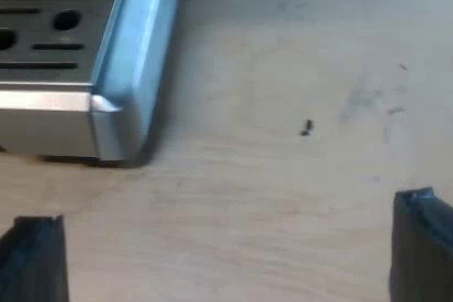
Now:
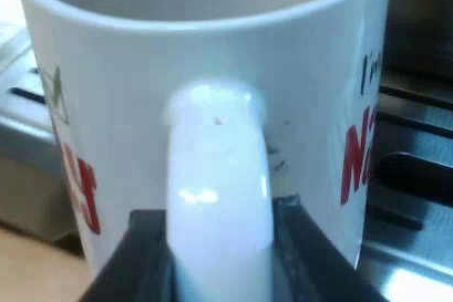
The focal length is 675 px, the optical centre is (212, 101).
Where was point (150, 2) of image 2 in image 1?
out of view
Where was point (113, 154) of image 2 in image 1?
out of view
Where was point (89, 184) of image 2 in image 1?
out of view
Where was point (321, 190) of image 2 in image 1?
out of view
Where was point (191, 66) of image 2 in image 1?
out of view
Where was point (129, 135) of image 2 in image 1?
out of view
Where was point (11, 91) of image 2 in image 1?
out of view
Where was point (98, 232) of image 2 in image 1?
out of view
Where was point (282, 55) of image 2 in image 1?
out of view
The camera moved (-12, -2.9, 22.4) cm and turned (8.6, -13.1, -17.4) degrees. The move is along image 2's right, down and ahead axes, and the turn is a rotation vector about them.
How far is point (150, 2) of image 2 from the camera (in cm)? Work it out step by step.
Match in image 1: out of view, so can't triangulate
Depth ≈ 18.9 cm
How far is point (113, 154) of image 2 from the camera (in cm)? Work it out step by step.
Match in image 1: out of view, so can't triangulate
Depth ≈ 14.0 cm
